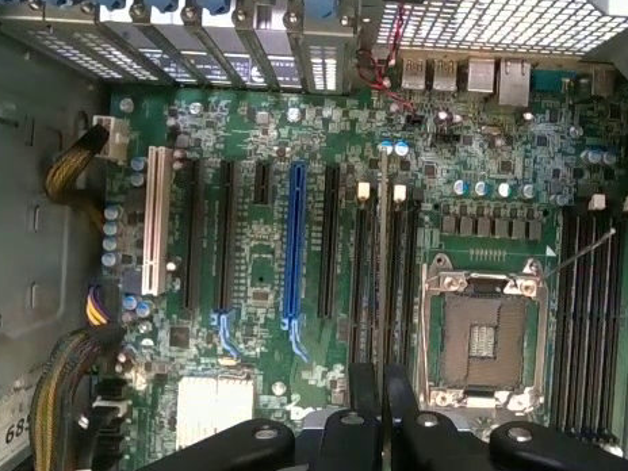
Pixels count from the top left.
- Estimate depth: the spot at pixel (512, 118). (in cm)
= 31.3
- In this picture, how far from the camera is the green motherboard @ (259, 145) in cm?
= 32.1
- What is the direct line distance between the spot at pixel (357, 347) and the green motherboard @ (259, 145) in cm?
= 13.5
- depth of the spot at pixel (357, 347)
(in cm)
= 32.2
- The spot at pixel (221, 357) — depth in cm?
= 32.7
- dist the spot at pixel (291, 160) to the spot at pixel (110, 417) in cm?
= 18.2
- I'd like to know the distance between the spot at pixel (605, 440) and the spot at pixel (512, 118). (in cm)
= 20.1
